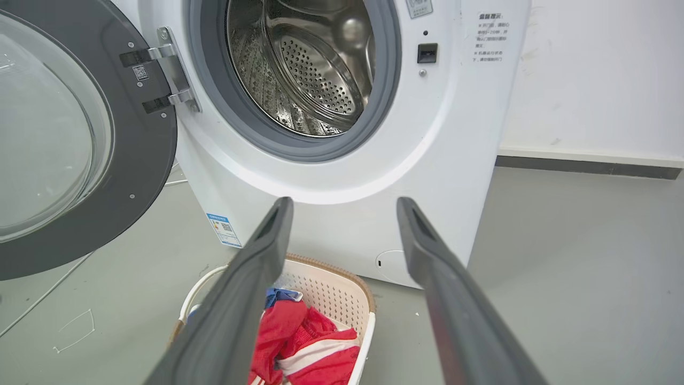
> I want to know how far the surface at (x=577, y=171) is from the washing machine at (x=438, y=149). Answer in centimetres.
83.2 cm
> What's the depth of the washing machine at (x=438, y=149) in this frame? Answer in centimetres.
36.2 cm
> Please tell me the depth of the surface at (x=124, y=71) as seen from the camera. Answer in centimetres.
38.9 cm
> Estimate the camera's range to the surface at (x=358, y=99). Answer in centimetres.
76.4 cm
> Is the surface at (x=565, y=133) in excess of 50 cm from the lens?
yes
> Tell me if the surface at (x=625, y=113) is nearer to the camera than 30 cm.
no
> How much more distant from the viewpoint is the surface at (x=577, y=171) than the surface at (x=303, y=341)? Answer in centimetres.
39.6 cm
